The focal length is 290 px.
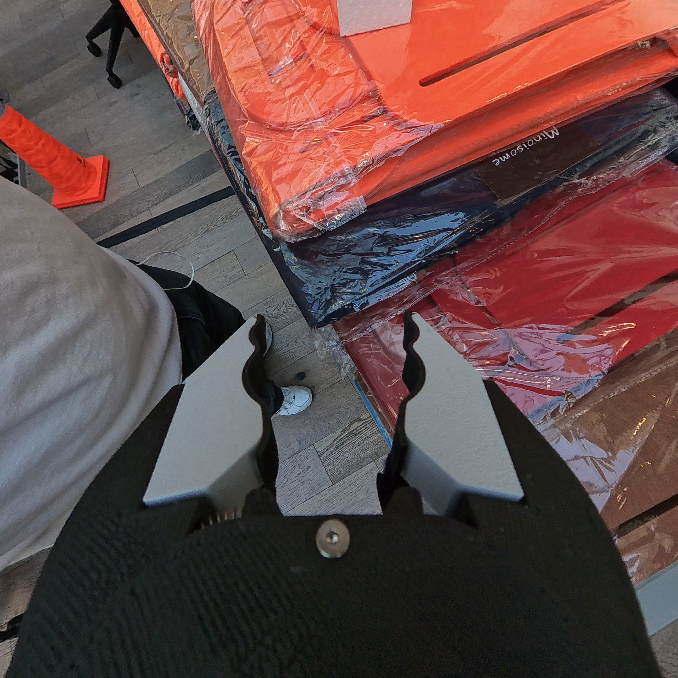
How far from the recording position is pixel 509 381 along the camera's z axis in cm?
23.2

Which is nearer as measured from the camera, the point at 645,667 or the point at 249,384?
the point at 645,667

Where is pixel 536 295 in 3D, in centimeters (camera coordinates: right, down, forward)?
(16.9, -3.6, 24.5)

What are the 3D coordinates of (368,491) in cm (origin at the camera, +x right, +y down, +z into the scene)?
(11.0, 57.4, 106.8)

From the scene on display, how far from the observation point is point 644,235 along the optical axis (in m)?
0.24

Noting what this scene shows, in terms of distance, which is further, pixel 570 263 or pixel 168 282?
pixel 168 282

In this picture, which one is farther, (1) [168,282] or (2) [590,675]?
(1) [168,282]

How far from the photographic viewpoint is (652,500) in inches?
9.06

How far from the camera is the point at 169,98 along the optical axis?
1750mm

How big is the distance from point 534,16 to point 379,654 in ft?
1.07

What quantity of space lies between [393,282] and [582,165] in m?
0.18

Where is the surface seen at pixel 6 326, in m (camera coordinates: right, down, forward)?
(-0.200, -0.007, 0.172)

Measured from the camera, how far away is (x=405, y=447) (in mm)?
71

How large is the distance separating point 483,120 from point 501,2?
74 mm

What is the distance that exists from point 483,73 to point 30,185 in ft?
8.38

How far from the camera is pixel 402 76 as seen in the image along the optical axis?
0.637ft

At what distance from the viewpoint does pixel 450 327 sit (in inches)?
9.94

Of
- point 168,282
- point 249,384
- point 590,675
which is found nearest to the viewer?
point 590,675

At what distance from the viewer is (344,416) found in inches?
45.12

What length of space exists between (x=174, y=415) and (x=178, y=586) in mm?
43

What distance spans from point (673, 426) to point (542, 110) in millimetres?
275

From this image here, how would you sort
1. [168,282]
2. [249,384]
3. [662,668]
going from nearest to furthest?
[249,384] < [168,282] < [662,668]

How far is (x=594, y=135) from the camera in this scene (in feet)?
0.78
